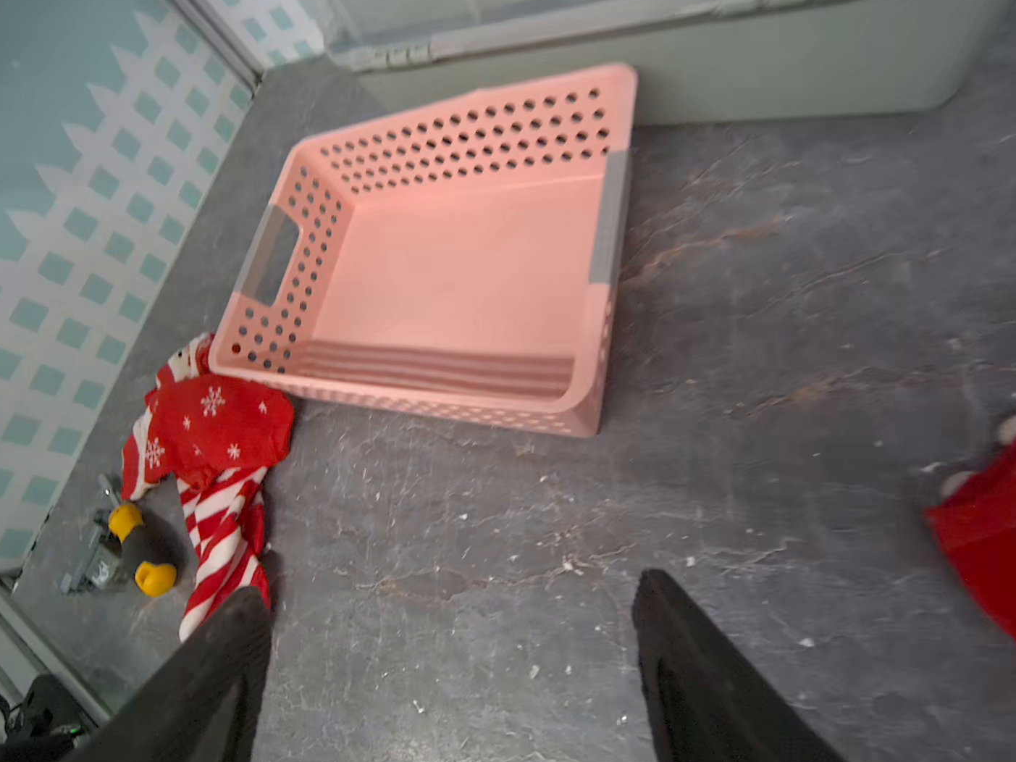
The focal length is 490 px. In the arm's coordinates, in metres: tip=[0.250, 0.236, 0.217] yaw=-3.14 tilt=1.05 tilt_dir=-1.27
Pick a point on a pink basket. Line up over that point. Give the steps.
Pink basket: pixel (433, 300)
Spot straight below the gripper: (628, 637)
Offset right in the image ≈ -0.114 m
Offset up in the image ≈ 0.225 m
Image right, in the arm's axes = (cos(yaw), sin(yaw)) = (cos(-3.14), sin(-3.14)) = (-1.000, -0.002)
Image up, in the arm's axes = (-sin(yaw), cos(yaw)) = (0.002, -1.000)
Move = offset right × image right + offset up × image up = -0.114 × (-1.000, -0.002) + 0.225 × (0.002, -1.000) = (0.114, -0.225) m
Target = tip + move = (0.250, 0.236) + (0.114, -0.225) = (0.364, 0.011) m
Distance to move = √(0.114² + (-0.225)²) = 0.252 m
Lined up before moving (within 0.02 m)? 0.252 ≥ 0.02, so no
